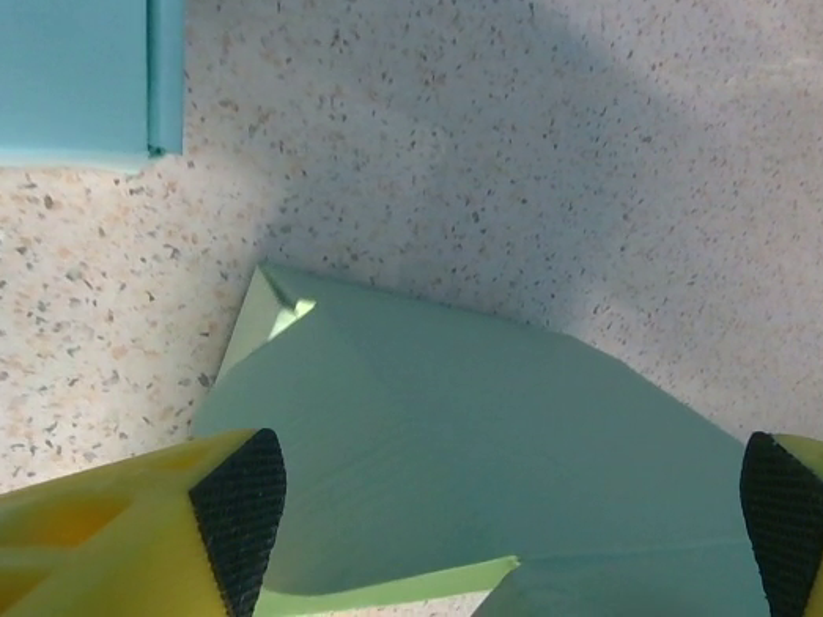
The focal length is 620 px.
> Work out how much the end effector should move sideways and vertically to point at the closed light blue box at pixel 77,5.
left 9.9 cm, up 5.7 cm
> Quick check: fingertips to the closed light blue box at pixel 77,5, along the approach axis, how far?
7.7 cm
